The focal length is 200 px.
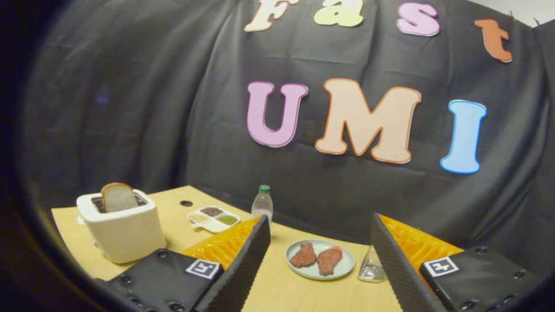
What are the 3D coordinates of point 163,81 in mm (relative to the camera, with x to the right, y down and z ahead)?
(-619, -405, 866)

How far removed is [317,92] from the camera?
715 millimetres

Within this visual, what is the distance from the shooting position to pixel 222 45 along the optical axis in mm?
957

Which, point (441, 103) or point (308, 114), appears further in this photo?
point (308, 114)

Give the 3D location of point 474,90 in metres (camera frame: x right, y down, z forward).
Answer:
(0.681, -0.258, 0.428)

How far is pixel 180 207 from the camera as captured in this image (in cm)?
75.2

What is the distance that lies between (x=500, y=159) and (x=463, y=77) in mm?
388

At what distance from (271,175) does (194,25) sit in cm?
104.2

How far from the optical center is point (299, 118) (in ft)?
2.505

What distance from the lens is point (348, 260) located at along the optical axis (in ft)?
1.662

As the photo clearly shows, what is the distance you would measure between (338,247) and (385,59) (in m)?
0.768

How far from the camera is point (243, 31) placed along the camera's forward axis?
884 mm

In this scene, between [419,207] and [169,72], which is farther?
[169,72]

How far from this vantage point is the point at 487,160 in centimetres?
42.8

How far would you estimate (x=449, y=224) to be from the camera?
508 millimetres

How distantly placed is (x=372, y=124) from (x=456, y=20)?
68.7cm
